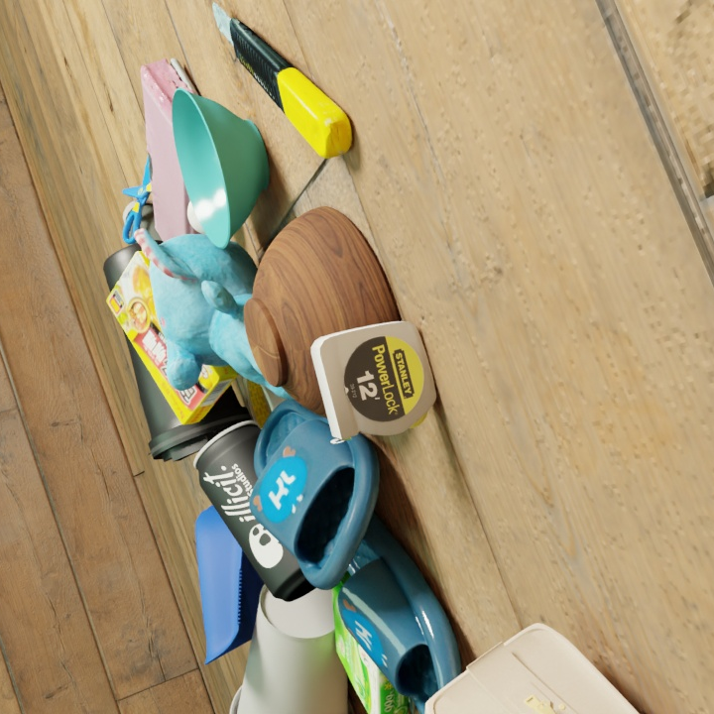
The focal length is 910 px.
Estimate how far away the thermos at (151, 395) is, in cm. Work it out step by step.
Opposite edges: (103, 263), (216, 433)
Real size across the line of sight ≈ 20.8 cm
Size in the image = √((216 − 103)² + (433 − 263)²) = 204 px
Distance = focal length × real size ÷ size in the image = 910 × 20.8 ÷ 204 = 92.8 cm
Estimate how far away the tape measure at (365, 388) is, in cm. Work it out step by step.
Opposite edges: (361, 326), (388, 436)
Real size across the line of sight ≈ 6.4 cm
Size in the image = √((388 − 361)² + (436 − 326)²) = 113 px
Distance = focal length × real size ÷ size in the image = 910 × 6.4 ÷ 113 = 51.5 cm
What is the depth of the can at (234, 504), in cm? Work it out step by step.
Opposite edges: (230, 425), (290, 601)
Real size across the line of sight ≈ 16.3 cm
Size in the image = √((290 − 230)² + (601 − 425)²) = 186 px
Distance = focal length × real size ÷ size in the image = 910 × 16.3 ÷ 186 = 79.7 cm
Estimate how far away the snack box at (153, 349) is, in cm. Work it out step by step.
Opposite edges: (116, 280), (214, 405)
Real size across the line of sight ≈ 14.7 cm
Size in the image = √((214 − 116)² + (405 − 280)²) = 159 px
Distance = focal length × real size ÷ size in the image = 910 × 14.7 ÷ 159 = 84.1 cm
